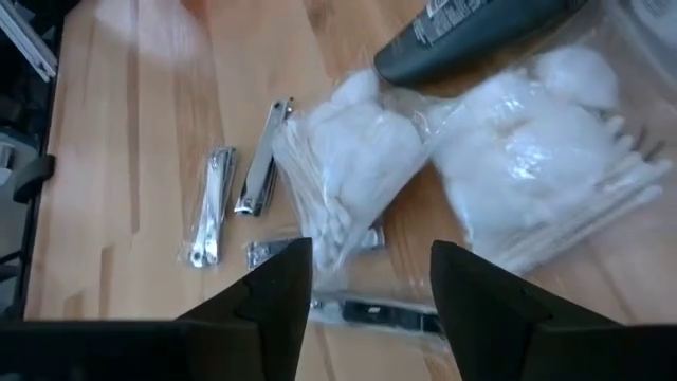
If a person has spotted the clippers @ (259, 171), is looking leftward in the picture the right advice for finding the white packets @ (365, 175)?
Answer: no
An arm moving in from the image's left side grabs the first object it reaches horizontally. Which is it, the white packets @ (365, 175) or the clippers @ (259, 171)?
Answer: the clippers
